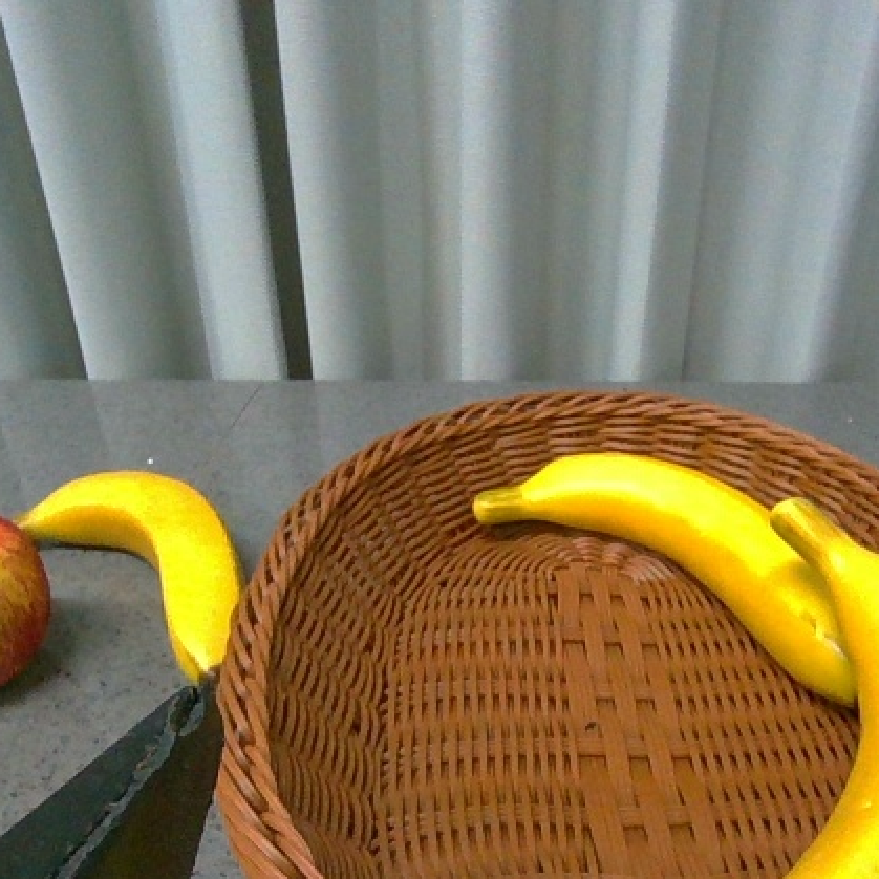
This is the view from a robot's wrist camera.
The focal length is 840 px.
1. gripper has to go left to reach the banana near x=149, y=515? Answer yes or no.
yes
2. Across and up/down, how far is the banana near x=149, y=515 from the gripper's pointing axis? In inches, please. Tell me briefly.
It's 6.2 in left and 5.0 in down.
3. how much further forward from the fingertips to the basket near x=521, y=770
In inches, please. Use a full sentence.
The along-axis distance from the fingertips to the basket near x=521, y=770 works out to 4.9 in.
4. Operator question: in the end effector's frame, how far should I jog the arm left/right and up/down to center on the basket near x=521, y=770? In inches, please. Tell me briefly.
Move the gripper 0.4 in right and 5.8 in down.
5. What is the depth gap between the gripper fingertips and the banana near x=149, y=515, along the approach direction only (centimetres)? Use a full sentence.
Depth-wise, along the approach, the banana near x=149, y=515 lies in front of the fingers by 26.2 cm.
